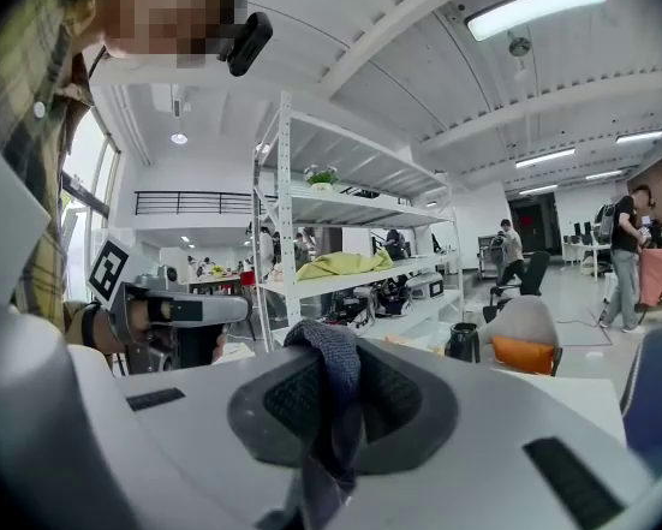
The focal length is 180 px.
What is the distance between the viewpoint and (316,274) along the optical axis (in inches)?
41.63

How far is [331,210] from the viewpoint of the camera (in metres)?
1.151

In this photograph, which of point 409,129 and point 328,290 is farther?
point 409,129

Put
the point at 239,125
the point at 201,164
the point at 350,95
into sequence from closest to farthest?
the point at 350,95
the point at 239,125
the point at 201,164

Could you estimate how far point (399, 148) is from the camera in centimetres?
224.3

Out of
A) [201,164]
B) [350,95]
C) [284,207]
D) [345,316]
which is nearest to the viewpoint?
[284,207]

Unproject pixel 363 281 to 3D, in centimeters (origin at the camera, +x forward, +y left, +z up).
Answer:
(93.2, -16.8, -8.9)

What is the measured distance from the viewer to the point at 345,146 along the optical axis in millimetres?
1037

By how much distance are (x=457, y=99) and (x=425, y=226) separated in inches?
67.14

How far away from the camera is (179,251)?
219.2 centimetres

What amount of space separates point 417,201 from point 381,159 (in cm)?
120.6

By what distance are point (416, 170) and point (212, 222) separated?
6849 mm

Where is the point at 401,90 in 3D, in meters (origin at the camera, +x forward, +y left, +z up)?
(1.407, -0.749, 1.921)

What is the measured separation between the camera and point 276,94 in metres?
1.246

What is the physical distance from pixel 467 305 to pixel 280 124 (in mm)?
2396

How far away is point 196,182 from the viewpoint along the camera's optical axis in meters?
5.378

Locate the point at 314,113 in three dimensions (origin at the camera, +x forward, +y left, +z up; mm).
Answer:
(1554, 206, 1581)

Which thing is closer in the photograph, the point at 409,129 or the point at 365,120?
the point at 365,120

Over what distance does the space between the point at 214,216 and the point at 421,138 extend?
677.8 cm

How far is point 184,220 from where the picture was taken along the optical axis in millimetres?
5436

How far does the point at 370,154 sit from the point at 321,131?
44.5cm

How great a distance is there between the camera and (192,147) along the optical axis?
15.210ft
